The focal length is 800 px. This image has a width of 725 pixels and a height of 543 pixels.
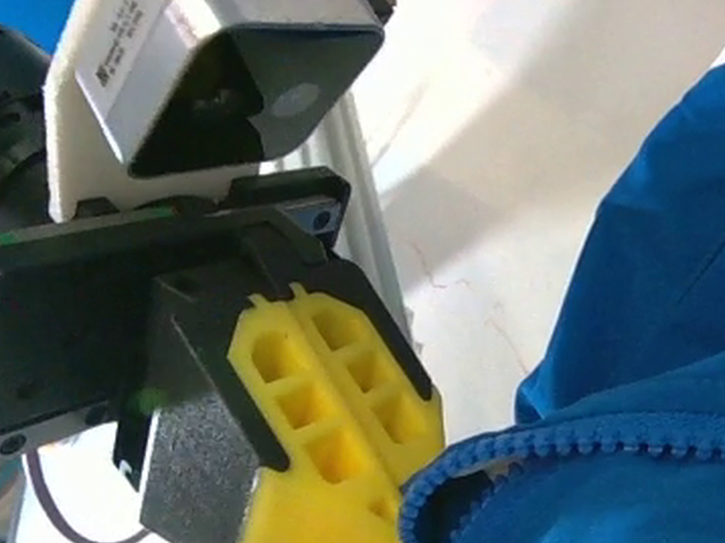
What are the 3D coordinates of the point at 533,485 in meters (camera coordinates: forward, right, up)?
(0.114, 0.025, -0.032)

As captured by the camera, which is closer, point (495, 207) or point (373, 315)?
point (373, 315)

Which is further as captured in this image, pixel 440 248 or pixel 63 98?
pixel 440 248

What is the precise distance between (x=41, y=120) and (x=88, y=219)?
5.6 centimetres

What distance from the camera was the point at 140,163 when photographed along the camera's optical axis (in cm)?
15.3

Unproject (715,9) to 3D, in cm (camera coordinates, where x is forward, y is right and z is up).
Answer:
(29.0, 13.3, 9.9)

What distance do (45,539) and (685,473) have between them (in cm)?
77.7

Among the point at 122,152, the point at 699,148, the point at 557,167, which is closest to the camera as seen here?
the point at 122,152

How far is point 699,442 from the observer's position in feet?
0.319

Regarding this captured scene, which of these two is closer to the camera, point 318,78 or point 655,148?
point 318,78

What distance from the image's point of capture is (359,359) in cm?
17.7

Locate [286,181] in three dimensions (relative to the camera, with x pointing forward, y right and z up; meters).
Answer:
(0.216, -0.019, 0.024)

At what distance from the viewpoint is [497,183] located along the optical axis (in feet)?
1.200

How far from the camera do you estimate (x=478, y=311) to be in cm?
33.9

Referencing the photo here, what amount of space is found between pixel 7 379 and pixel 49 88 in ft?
0.192

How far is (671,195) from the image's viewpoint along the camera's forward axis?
0.213 meters

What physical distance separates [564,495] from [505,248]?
24.1 cm

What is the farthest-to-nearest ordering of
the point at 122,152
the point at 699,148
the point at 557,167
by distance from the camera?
the point at 557,167, the point at 699,148, the point at 122,152

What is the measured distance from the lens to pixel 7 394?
0.169 m

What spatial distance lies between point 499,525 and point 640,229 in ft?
0.414

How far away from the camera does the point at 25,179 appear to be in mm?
205

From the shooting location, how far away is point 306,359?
167 millimetres

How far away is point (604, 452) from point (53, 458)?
2.705 ft
